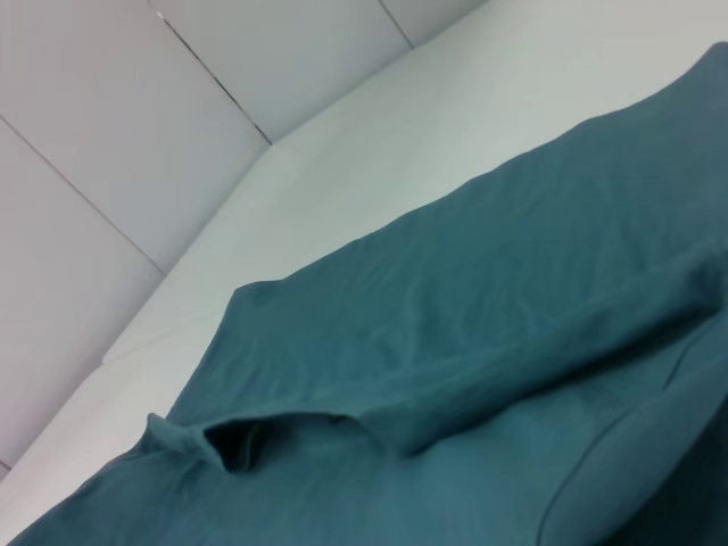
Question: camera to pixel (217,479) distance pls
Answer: Close to 0.486 metres.

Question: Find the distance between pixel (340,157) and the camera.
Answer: Depth: 0.956 metres.

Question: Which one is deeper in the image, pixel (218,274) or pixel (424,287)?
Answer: Probably pixel (218,274).

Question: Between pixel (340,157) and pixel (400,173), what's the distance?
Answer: 0.243 metres

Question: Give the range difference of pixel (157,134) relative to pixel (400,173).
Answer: 0.512 metres more distance.

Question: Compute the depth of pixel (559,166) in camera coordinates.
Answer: The camera is 0.491 metres from pixel (559,166).

